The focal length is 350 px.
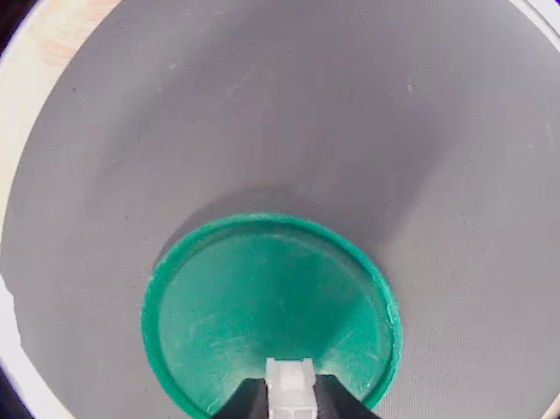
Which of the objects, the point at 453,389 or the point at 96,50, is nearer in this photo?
the point at 453,389

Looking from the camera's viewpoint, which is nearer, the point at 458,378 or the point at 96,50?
the point at 458,378

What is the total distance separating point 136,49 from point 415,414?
194mm

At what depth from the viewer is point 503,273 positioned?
9.7 cm

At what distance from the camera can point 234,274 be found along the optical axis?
10.3 centimetres

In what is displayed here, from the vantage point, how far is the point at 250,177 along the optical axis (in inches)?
4.25

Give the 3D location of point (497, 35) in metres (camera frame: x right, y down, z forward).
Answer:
(0.108, -0.090, 0.106)

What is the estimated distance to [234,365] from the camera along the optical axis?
0.330 feet

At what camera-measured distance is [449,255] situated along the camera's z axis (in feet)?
0.328

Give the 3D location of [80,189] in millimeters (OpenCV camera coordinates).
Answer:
(-84, -8, 114)

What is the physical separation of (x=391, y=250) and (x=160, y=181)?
0.263 feet

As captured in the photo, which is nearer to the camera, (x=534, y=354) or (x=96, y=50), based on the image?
(x=534, y=354)

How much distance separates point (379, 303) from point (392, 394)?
3.8 centimetres

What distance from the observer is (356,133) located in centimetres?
10.7

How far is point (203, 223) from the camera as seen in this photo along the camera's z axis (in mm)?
108

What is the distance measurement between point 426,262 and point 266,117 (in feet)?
0.232

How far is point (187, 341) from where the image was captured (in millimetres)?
102
